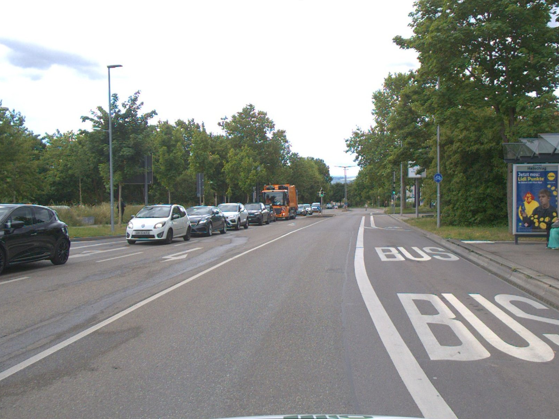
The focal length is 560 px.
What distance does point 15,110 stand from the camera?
1227 inches

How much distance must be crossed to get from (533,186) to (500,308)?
971 cm

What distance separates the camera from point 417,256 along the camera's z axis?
49.0 feet

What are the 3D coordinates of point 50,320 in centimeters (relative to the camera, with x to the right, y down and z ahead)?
(-289, 133, 724)

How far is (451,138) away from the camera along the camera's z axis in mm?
26349

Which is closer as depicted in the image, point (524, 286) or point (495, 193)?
point (524, 286)

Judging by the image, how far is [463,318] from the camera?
7297mm

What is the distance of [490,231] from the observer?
71.0 ft

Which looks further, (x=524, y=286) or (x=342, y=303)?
(x=524, y=286)

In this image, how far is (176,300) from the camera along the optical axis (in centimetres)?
870

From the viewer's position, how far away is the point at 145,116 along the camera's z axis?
31.4 m

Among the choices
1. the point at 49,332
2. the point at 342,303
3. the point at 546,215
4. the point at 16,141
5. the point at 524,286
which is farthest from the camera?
the point at 16,141

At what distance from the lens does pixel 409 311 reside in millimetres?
7703

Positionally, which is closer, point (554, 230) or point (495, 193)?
point (554, 230)

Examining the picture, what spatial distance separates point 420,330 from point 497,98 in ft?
50.8

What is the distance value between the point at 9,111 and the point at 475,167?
78.6 ft

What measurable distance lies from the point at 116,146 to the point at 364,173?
162 ft

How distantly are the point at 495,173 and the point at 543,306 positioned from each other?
18.1 meters

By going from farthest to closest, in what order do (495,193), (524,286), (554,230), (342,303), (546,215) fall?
(495,193) > (546,215) > (554,230) > (524,286) > (342,303)

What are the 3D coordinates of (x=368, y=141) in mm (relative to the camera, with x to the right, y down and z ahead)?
(11871, -8682, 75336)

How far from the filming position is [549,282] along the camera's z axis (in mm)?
9383

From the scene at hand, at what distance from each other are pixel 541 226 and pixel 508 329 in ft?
35.8

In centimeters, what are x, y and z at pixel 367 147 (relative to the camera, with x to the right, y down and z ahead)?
(1192, -799, 7585)
